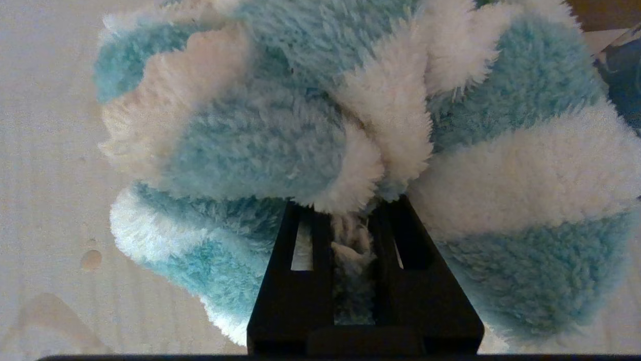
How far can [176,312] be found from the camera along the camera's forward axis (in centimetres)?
16.0

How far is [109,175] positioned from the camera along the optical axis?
6.70 inches

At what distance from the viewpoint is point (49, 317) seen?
16.3 cm

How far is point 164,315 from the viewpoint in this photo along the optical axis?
16.1cm

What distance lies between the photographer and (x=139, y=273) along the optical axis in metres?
0.163

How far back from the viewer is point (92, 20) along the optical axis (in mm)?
181
